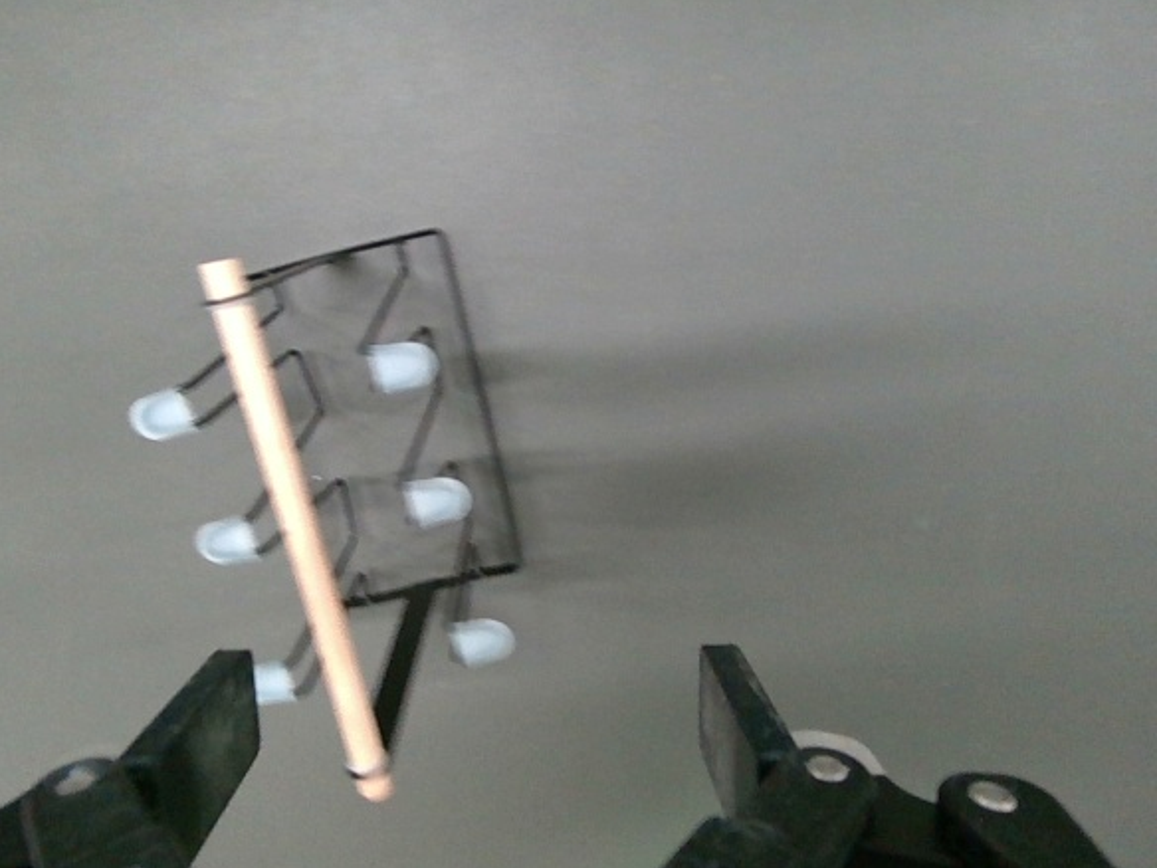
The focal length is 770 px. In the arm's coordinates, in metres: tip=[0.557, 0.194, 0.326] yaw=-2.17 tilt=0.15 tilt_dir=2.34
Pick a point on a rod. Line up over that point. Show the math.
Rod: at (296, 522)
Spot straight below the gripper: (527, 391)
Offset right in the image ≈ -0.073 m
Offset up in the image ≈ 0.000 m
Image right, in the arm's axes = (cos(yaw), sin(yaw)) = (cos(-2.17), sin(-2.17)) = (-0.564, -0.826)
Image up, in the arm's axes = (-sin(yaw), cos(yaw)) = (0.826, -0.564)
Move = offset right × image right + offset up × image up = -0.073 × (-0.564, -0.826) + 0.000 × (0.826, -0.564) = (0.041, 0.060) m
New position = tip + move = (0.557, 0.194) + (0.041, 0.060) = (0.598, 0.254) m
Length of the move = √(0.041² + 0.060²) = 0.073 m
Already lined up (within 0.02 m)? 0.073 ≥ 0.02, so no
